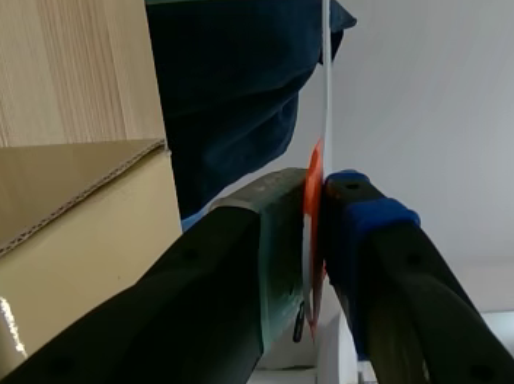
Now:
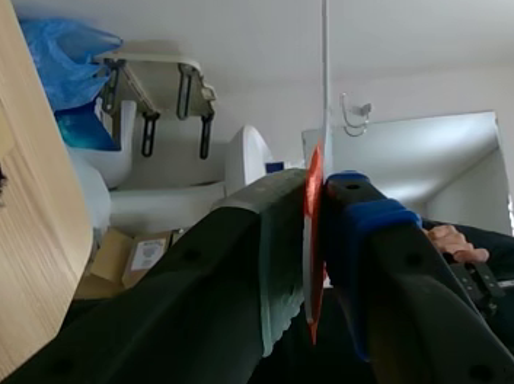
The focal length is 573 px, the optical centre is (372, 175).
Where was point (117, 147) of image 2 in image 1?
hidden
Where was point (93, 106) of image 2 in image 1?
hidden
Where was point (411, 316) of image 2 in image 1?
on the gripper
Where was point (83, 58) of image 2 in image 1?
hidden
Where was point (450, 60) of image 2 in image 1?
out of view
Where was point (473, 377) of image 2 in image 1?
on the gripper
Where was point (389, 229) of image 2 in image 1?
on the gripper
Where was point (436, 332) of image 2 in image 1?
on the gripper
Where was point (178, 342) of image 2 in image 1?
on the gripper
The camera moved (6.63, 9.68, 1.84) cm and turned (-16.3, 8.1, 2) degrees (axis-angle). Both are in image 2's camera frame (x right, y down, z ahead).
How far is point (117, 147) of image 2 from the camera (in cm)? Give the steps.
In image 1: hidden, so can't triangulate
Depth ≈ 212.6 cm
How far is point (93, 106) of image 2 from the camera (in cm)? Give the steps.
In image 1: hidden, so can't triangulate
Depth ≈ 191.8 cm
